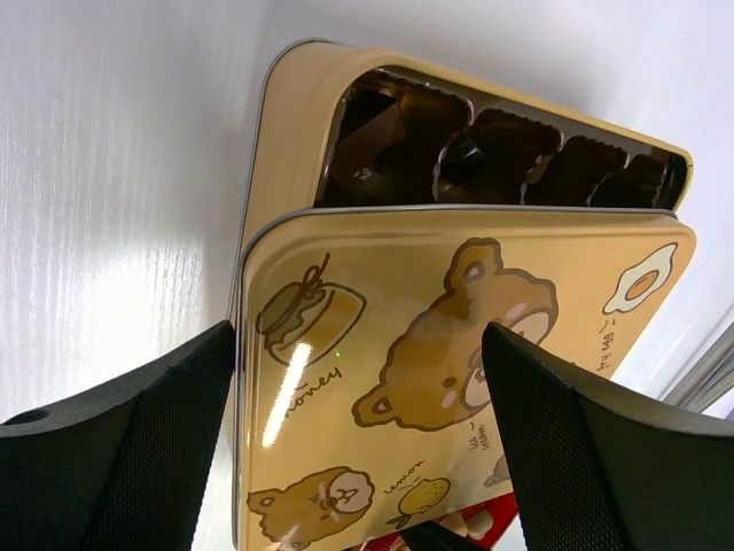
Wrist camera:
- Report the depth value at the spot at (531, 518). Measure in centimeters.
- 10.7 centimeters
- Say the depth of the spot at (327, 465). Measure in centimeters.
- 16.7 centimeters
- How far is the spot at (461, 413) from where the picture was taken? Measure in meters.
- 0.179 meters
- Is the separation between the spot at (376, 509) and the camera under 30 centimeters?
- yes
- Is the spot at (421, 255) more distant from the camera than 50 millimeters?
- yes
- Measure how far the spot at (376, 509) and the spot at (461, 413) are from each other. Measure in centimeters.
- 6.5 centimeters
